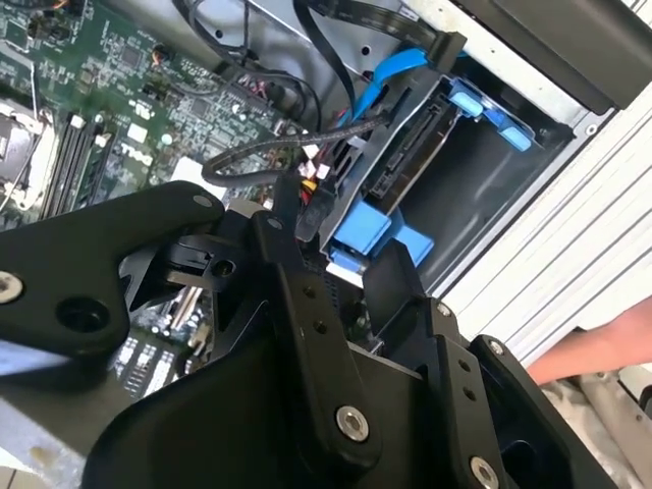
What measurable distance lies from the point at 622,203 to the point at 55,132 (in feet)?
1.658

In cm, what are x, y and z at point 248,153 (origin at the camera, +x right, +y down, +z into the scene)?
(-3.7, -4.3, 19.7)

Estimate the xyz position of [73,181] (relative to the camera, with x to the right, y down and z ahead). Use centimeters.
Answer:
(-20.2, -4.9, 32.2)

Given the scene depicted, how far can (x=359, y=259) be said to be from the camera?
0.231 m

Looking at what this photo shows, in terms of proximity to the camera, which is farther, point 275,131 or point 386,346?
point 275,131

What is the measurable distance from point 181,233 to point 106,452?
54mm

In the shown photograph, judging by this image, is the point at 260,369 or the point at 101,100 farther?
the point at 101,100

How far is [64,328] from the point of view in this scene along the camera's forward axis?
0.205 ft

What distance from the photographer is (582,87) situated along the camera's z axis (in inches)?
6.80

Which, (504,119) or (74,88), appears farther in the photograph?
(74,88)

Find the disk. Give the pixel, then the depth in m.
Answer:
(408,162), 0.208 m

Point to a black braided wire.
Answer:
(295,140)

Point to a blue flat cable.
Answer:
(392, 66)

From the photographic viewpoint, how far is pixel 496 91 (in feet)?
0.615

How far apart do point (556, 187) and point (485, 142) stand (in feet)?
0.523

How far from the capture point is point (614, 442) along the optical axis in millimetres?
715

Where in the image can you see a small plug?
(307, 191)

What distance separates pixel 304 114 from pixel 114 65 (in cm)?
14.7

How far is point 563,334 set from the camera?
0.467 m

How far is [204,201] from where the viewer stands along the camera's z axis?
109 millimetres

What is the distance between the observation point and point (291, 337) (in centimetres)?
7.7
